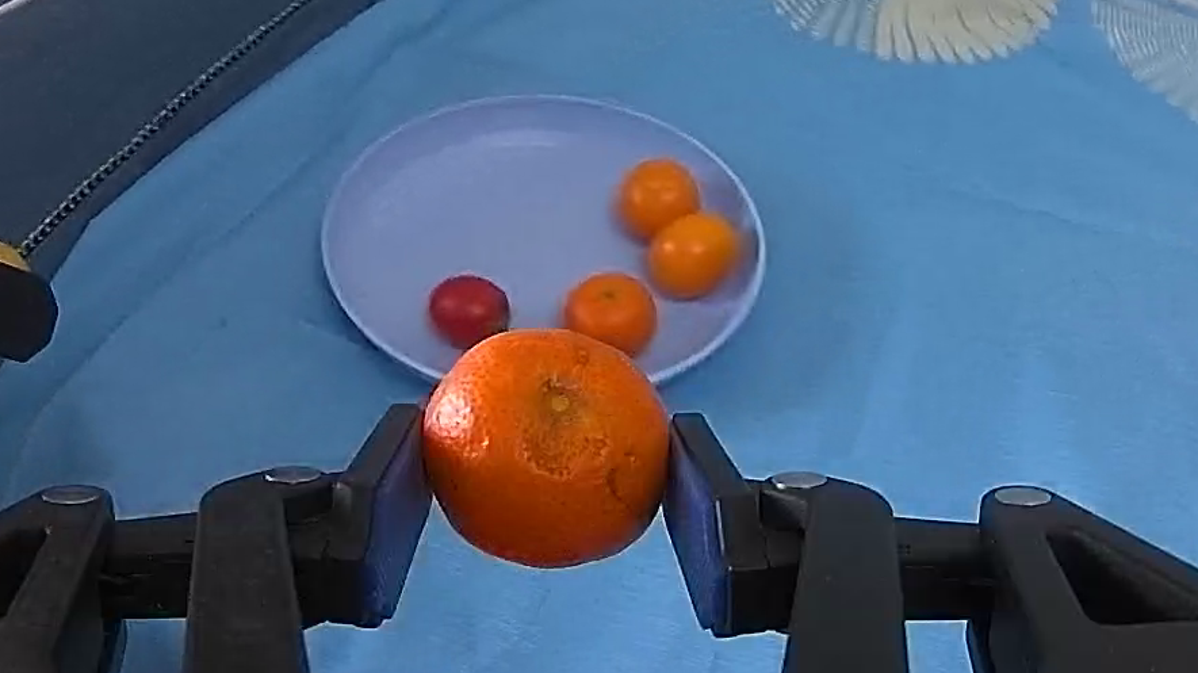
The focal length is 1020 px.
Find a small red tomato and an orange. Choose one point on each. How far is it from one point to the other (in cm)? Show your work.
Small red tomato: at (473, 293), depth ≈ 40.9 cm
Orange: at (547, 439), depth ≈ 12.3 cm
Difference across the image ≈ 3.2 cm
Depth difference = 40.9 - 12.3 = 28.6 cm
Distance = sqrt(difference across the image^2 + depth difference^2) = sqrt(3.2^2 + 28.6^2) = 28.8 cm
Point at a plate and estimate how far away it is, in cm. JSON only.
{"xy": [502, 188], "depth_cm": 48.4}
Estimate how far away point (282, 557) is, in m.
0.080
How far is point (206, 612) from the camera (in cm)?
7.1
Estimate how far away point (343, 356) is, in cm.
40.8
